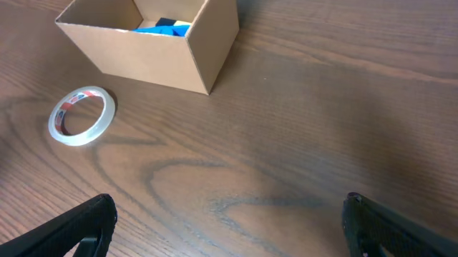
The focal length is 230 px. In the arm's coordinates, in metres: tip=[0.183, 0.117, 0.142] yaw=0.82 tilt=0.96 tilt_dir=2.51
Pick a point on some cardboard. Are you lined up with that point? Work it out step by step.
Cardboard: at (177, 61)
Spot straight below the gripper: (253, 240)
Gap right in the image ≈ -0.077 m
Gap up in the image ≈ 0.187 m
Image right, in the arm's axes = (cos(yaw), sin(yaw)) = (cos(0.82), sin(0.82)) = (0.682, 0.731)
Image up, in the arm's axes = (-sin(yaw), cos(yaw)) = (-0.731, 0.682)
Move = gap right * image right + gap up * image up = -0.077 * (0.682, 0.731) + 0.187 * (-0.731, 0.682) = (-0.189, 0.071) m
New position = tip + move = (0.183, 0.117) + (-0.189, 0.071) = (-0.006, 0.188) m
Distance to move = sqrt((-0.189)^2 + 0.071^2) = 0.202 m
Lined up (within 0.02 m)? 0.202 >= 0.02, so no
